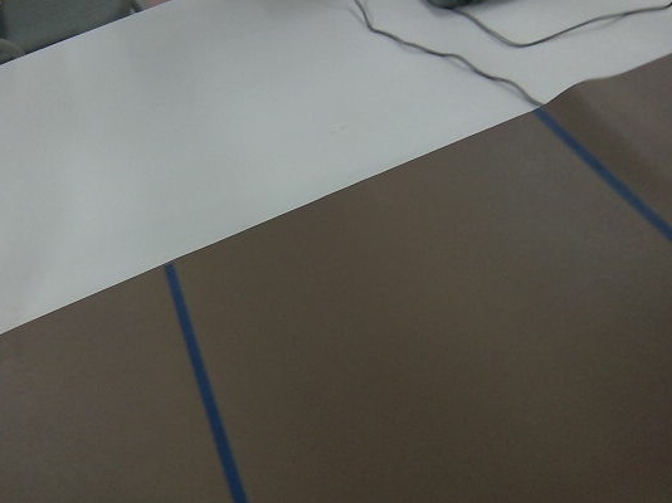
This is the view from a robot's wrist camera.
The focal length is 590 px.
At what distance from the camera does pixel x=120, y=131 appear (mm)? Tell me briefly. From where the picture was taken, pixel x=120, y=131 is about 853 millimeters away.
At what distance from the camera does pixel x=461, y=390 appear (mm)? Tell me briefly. From where the picture was taken, pixel x=461, y=390 is about 435 millimeters away.
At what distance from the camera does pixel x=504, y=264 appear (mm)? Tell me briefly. From where the picture was taken, pixel x=504, y=264 is about 493 millimeters away.
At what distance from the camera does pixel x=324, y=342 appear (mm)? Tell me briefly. From where the picture was taken, pixel x=324, y=342 is about 478 millimeters away.
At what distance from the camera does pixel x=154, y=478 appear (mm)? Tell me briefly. From where the picture was taken, pixel x=154, y=478 is about 437 millimeters away.
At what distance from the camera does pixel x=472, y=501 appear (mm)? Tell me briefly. From where the picture was taken, pixel x=472, y=501 is about 390 millimeters away.
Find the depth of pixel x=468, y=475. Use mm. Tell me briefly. Along the camera's viewing axis, pixel x=468, y=475 is 399 millimeters out.
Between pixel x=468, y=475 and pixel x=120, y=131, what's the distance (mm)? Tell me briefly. As the crow flies, pixel x=468, y=475 to pixel x=120, y=131 is 692 millimeters.
